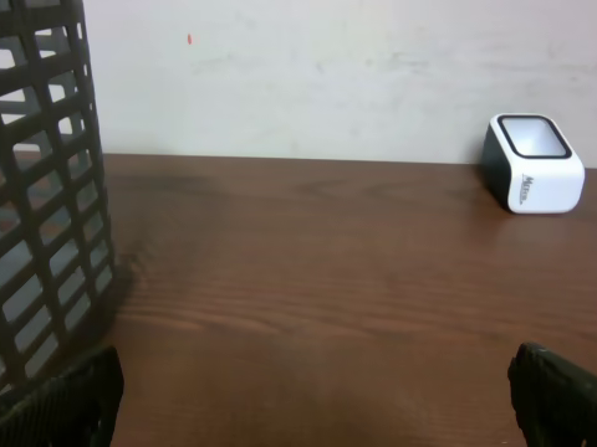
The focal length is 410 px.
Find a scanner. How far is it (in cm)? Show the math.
Location: (532, 162)
Edge pixels: (479, 163), (581, 163)
Apparent span = 581 − 479 = 102 px
Actual span ≈ 12.6 cm
Distance from the camera = focal length × actual span ÷ apparent span = 410 × 12.6 ÷ 102 = 50.6 cm
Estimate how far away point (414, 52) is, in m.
0.534
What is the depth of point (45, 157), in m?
0.213
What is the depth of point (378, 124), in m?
0.587
